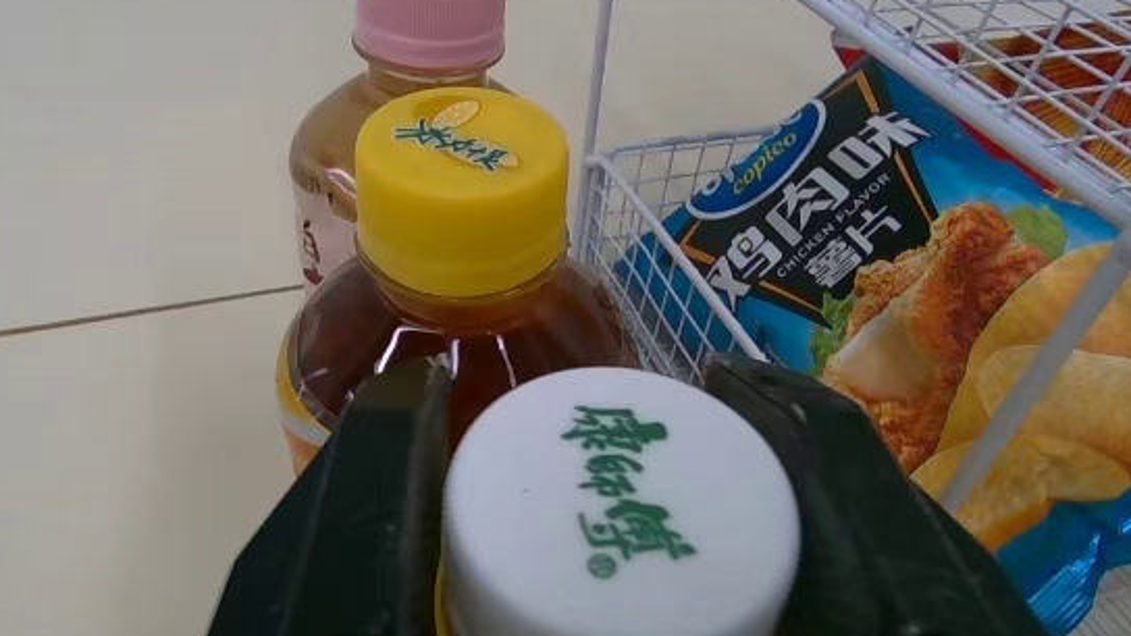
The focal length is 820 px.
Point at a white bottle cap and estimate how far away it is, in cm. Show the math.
Location: (620, 520)
Opposite edges: (445, 560), (795, 560)
Span in pixels = 795 - 445 = 350 px
Actual span: about 2.9 cm
Distance from the camera = focal length * actual span / span in pixels = 820 * 2.9 / 350 = 6.8 cm
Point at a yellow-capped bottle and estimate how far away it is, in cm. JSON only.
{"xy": [458, 271], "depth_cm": 10.6}
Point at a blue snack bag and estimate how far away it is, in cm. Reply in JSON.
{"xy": [892, 260], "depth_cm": 20.5}
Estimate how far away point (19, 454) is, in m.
0.250
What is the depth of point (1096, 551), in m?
0.180
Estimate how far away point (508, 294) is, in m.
0.111
